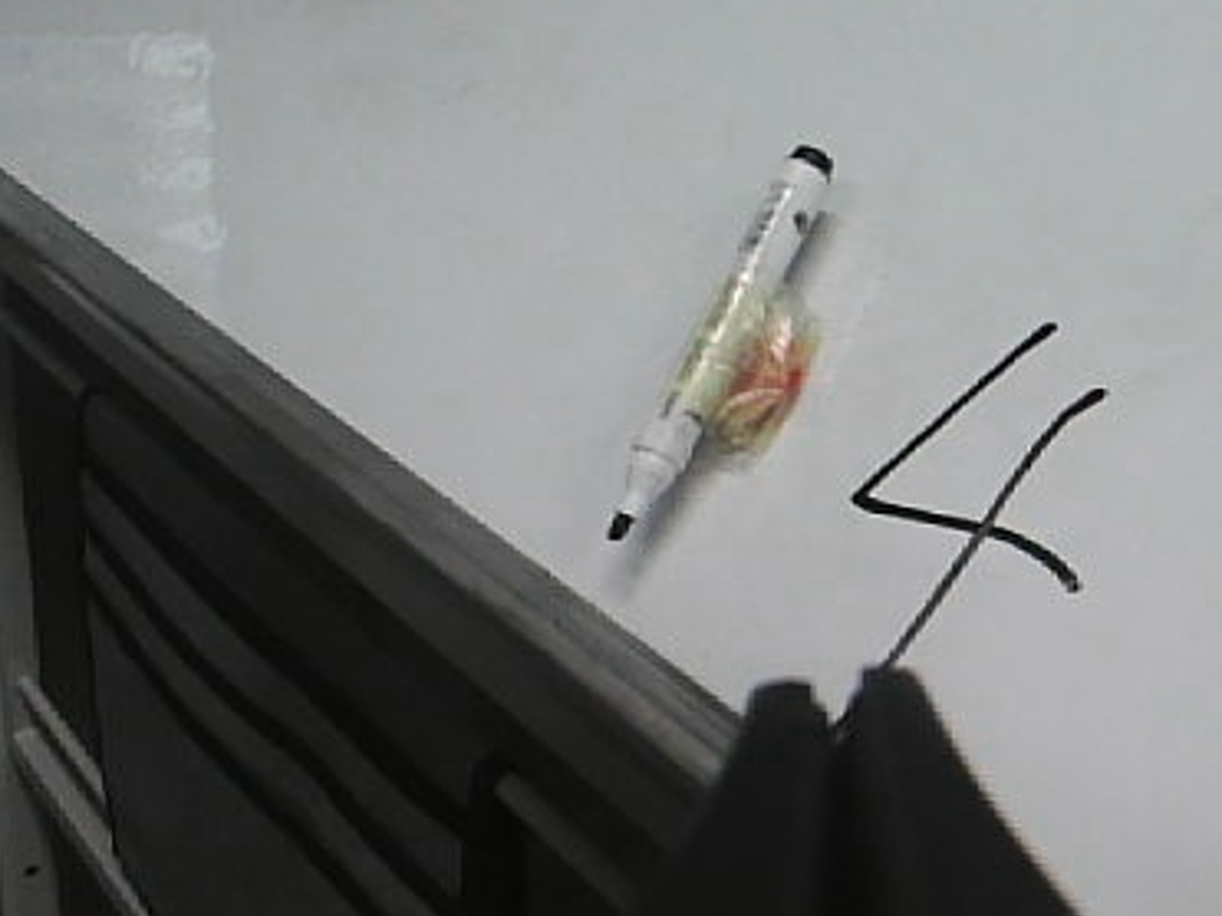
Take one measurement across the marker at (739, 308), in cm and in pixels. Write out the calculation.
Actual size: about 12.6 cm
Opposite edges: (617, 538), (822, 154)
Apparent size = sqrt((822 - 617)^2 + (538 - 154)^2) = 435 px
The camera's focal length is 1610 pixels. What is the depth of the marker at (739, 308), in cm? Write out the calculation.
Depth = focal length * actual size / apparent size = 1610 * 12.6 / 435 = 46.6 cm
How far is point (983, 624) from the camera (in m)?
0.384
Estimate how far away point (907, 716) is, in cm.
10.6
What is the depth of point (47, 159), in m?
0.737
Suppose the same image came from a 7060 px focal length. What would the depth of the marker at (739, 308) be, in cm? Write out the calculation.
Depth = focal length * actual size / apparent size = 7060 * 12.6 / 435 = 204.5 cm
